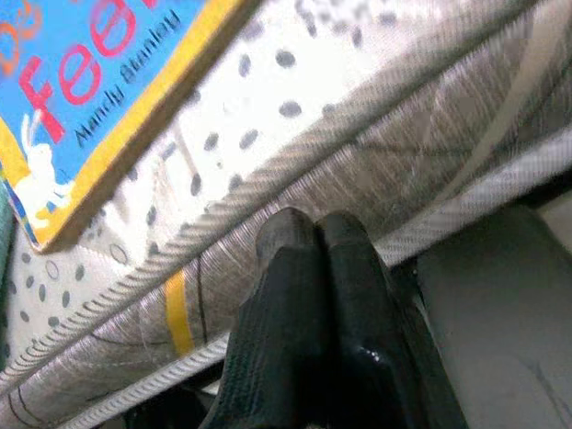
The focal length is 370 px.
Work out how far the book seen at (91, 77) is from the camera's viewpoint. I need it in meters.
The camera is 0.157 meters from the book seen at (91, 77).
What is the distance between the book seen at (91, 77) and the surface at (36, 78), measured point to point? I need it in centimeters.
Somewhere around 3.9 centimeters.
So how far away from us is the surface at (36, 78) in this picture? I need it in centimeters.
Approximately 17.4 centimeters.
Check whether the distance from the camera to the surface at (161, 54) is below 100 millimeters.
no
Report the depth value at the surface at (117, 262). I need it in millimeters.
Close to 165 millimeters.
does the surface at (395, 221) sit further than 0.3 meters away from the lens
no
